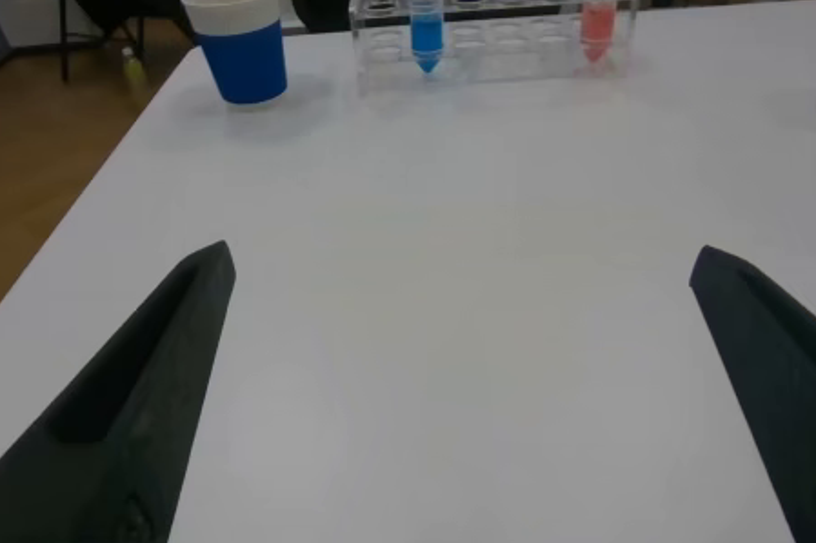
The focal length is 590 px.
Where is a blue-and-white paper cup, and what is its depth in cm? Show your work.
Location: (231, 6)
Opposite edges: (203, 45), (281, 37)
Span in pixels = sqrt((281 - 203)^2 + (45 - 37)^2) = 78 px
True span: about 6.2 cm
Depth = focal length * true span / span in pixels = 590 * 6.2 / 78 = 46.9 cm
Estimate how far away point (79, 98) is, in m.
2.357
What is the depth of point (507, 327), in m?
0.303
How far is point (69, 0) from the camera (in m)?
2.655
